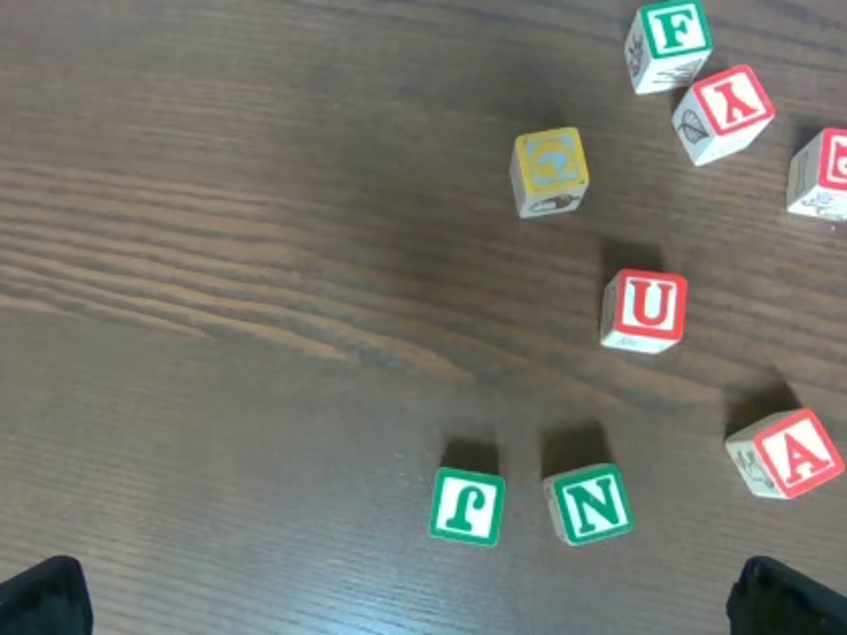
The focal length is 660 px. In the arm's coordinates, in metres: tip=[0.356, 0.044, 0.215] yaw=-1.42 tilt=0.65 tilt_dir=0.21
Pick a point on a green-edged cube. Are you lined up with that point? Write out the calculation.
Green-edged cube: at (467, 492)
Where the gripper would land if it went straight down: (423, 525)
Error right in the picture ≈ 0.020 m
Error up in the picture ≈ 0.015 m
Picture right, in the arm's axes = (cos(yaw), sin(yaw)) = (cos(-1.42), sin(-1.42)) = (0.150, -0.989)
Picture up, in the arm's axes = (-sin(yaw), cos(yaw)) = (0.989, 0.150)
Move = error right × picture right + error up × picture up = 0.020 × (0.150, -0.989) + 0.015 × (0.989, 0.150) = (0.018, -0.018) m
Goal = tip + move = (0.356, 0.044) + (0.018, -0.018) = (0.374, 0.026) m
Length of the move = √(0.018² + (-0.018)²) = 0.025 m
Lined up (within 0.02 m)? 0.025 ≥ 0.02, so no
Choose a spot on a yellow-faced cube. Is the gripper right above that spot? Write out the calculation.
Yellow-faced cube: at (548, 160)
Where the gripper would land if it went straight down: (423, 525)
Error right in the picture ≈ 0.060 m
Error up in the picture ≈ 0.170 m
Picture right, in the arm's axes = (cos(yaw), sin(yaw)) = (cos(-1.42), sin(-1.42)) = (0.150, -0.989)
Picture up, in the arm's axes = (-sin(yaw), cos(yaw)) = (0.989, 0.150)
Move = error right × picture right + error up × picture up = 0.060 × (0.150, -0.989) + 0.170 × (0.989, 0.150) = (0.177, -0.034) m
Goal = tip + move = (0.356, 0.044) + (0.177, -0.034) = (0.533, 0.010) m
Length of the move = √(0.177² + (-0.034)²) = 0.180 m
Lined up (within 0.02 m)? 0.180 ≥ 0.02, so no
